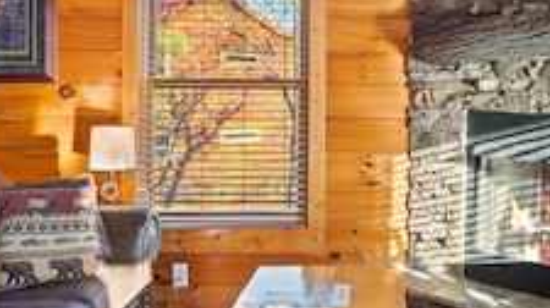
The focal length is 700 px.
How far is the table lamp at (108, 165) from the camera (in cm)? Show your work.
Endpoints: (111, 124), (111, 204)
Real size ≈ 40.8 cm
Size in the image = 204 − 124 = 80 px
Distance = focal length × real size / size in the image = 700 × 40.8 / 80 = 357.0 cm
